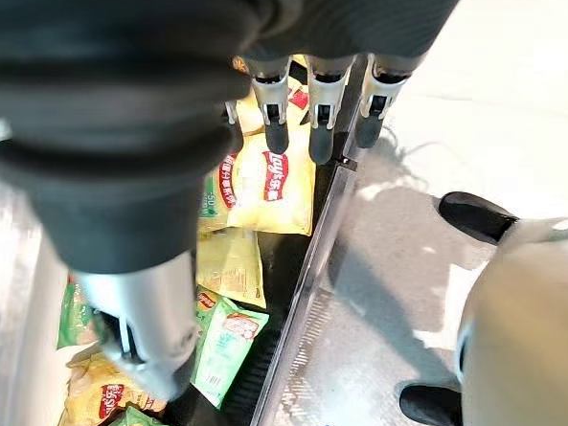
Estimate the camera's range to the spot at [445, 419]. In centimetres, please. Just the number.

52.8

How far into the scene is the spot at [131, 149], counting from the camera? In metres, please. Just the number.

0.050

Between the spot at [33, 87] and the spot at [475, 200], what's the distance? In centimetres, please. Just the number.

67.1

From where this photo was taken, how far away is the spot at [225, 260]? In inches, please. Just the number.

17.3

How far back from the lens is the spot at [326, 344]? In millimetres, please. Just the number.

654

